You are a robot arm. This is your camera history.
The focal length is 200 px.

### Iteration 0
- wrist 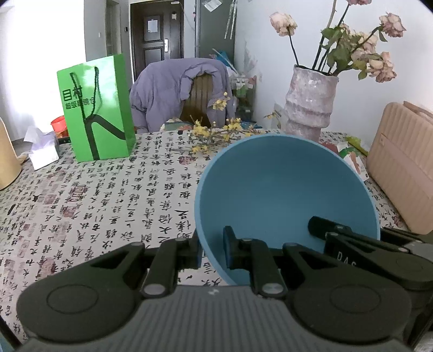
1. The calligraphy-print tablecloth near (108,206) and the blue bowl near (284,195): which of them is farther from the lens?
The calligraphy-print tablecloth

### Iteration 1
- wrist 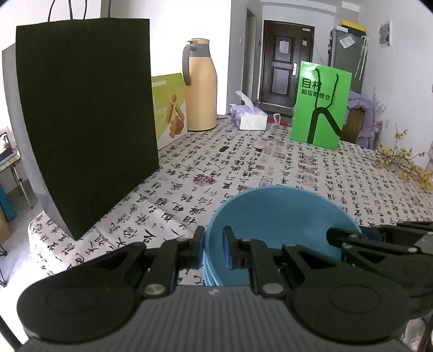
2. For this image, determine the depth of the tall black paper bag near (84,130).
10.2 inches
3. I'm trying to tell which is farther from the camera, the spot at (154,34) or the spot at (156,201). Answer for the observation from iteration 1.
The spot at (154,34)
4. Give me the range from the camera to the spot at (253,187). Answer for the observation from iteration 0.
8.0 inches
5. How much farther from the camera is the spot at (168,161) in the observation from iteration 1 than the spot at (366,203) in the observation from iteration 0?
14.4 inches
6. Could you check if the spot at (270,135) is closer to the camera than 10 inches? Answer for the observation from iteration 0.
Yes
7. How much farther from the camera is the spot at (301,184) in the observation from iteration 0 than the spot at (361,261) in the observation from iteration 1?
4.3 inches
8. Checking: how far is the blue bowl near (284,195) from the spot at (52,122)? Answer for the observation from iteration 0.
133.9 inches
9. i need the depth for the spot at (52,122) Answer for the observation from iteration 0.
88.9 inches
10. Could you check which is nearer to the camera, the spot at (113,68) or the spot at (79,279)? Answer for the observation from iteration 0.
The spot at (79,279)
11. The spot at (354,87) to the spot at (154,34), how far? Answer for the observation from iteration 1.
135.7 inches
